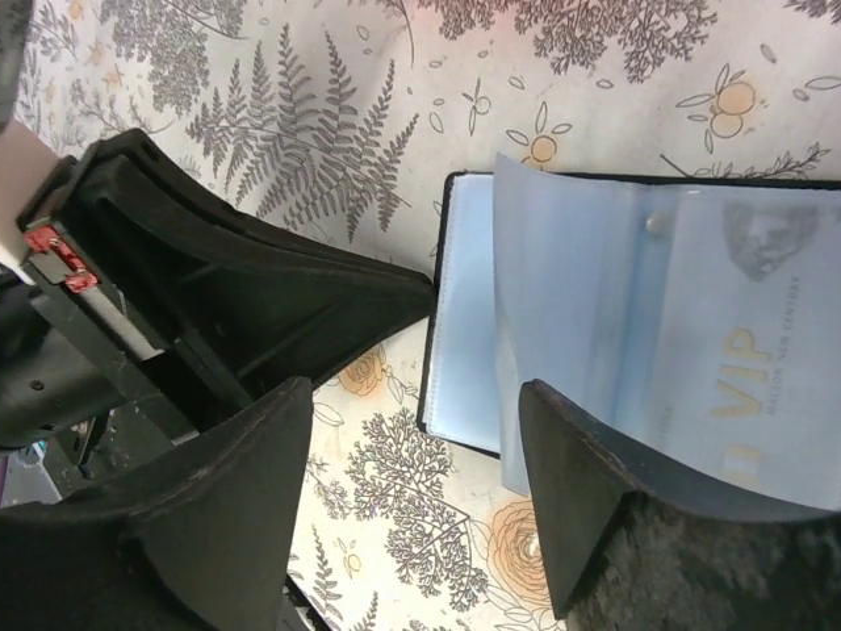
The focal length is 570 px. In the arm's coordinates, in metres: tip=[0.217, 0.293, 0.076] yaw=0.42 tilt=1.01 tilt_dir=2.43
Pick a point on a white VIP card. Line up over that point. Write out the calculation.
White VIP card: at (786, 255)
Going straight down, the gripper lands at: (504, 375)
Offset right in the image ≈ 0.081 m
Offset up in the image ≈ 0.036 m
Image right, in the arm's axes = (cos(yaw), sin(yaw)) = (cos(0.42), sin(0.42)) = (0.913, 0.408)
Image up, in the arm's axes = (-sin(yaw), cos(yaw)) = (-0.408, 0.913)
Move = offset right × image right + offset up × image up = 0.081 × (0.913, 0.408) + 0.036 × (-0.408, 0.913) = (0.059, 0.066) m
New position = tip + move = (0.217, 0.293) + (0.059, 0.066) = (0.276, 0.359) m
Length of the move = √(0.059² + 0.066²) = 0.089 m
Lined up already (within 0.02 m)? 0.089 ≥ 0.02, so no
